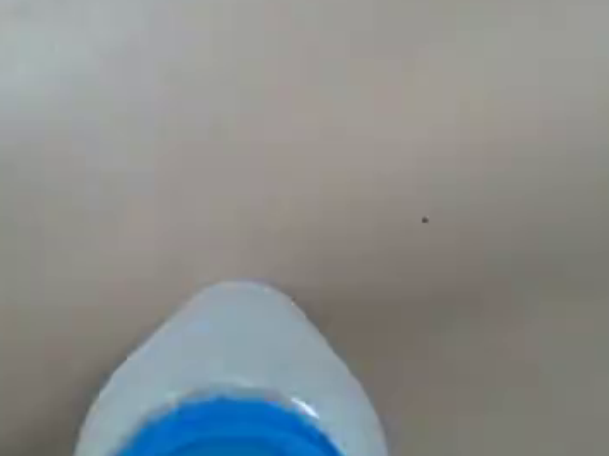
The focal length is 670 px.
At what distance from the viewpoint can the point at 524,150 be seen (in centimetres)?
38.4

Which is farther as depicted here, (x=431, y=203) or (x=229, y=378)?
(x=431, y=203)

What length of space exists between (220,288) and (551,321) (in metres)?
0.194

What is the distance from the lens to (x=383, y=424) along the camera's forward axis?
1.279ft

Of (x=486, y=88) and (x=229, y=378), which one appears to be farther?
(x=486, y=88)

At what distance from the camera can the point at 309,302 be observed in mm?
380

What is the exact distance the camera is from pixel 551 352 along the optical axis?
39.5cm

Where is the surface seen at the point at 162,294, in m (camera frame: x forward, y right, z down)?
(0.371, -0.081, 0.038)

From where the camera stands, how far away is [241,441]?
0.131 meters

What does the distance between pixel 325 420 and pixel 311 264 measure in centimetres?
23.0

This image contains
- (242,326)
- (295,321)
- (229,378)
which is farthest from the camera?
(295,321)

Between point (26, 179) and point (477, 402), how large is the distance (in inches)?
11.35

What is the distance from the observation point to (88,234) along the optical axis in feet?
1.197

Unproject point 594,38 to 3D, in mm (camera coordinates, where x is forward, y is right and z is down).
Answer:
(383, 158, -103)

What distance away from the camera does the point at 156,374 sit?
16.0 centimetres

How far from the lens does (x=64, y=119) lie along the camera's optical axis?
0.359 meters

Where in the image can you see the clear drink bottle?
(230, 335)

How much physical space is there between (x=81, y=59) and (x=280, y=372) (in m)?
0.260
